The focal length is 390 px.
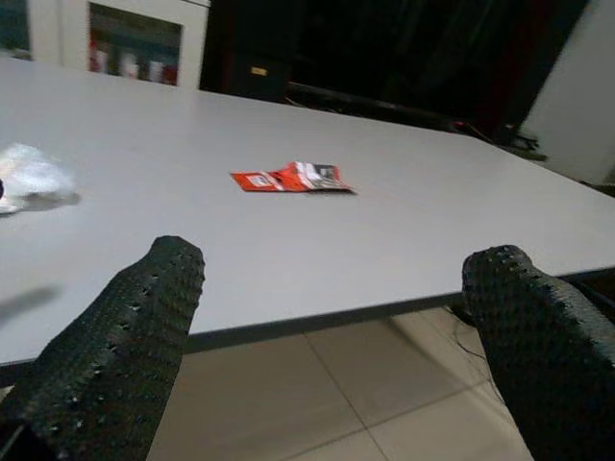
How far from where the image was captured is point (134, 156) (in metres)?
0.41

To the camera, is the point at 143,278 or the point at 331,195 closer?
the point at 143,278

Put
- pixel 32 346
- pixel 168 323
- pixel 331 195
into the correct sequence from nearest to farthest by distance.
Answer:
1. pixel 168 323
2. pixel 32 346
3. pixel 331 195

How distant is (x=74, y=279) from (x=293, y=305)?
0.443 feet

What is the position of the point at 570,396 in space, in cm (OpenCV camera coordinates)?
(4.4, 2.8, 6.4)

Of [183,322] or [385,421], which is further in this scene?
[385,421]

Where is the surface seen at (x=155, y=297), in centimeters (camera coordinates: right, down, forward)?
(-2.8, 1.3, 7.2)

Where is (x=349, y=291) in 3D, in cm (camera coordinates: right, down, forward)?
(3.2, 4.9, 29.1)

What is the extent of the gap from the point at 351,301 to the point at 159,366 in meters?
0.22

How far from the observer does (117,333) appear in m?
0.06

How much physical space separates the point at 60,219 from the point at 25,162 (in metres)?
0.05

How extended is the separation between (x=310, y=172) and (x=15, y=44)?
911 millimetres

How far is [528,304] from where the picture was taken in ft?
0.25

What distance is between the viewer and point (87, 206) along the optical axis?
30.1 centimetres

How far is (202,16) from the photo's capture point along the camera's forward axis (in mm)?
1060

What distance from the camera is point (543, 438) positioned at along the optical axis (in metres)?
0.07

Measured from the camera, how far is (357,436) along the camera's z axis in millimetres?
919

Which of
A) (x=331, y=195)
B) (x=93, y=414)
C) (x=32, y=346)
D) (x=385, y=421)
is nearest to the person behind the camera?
(x=93, y=414)

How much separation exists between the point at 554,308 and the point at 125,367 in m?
0.07

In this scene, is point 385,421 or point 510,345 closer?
point 510,345

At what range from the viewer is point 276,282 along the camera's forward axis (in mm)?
278

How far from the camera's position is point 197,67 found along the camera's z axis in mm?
1124

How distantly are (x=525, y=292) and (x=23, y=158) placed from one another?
32.1 cm
